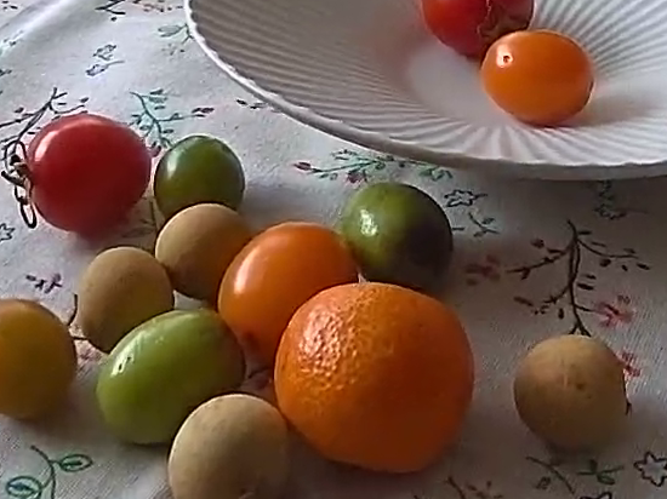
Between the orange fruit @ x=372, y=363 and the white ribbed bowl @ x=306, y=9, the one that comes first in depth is the orange fruit.
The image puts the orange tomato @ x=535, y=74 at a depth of 26.8 cm.
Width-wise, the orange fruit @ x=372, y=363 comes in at 4.0 cm.
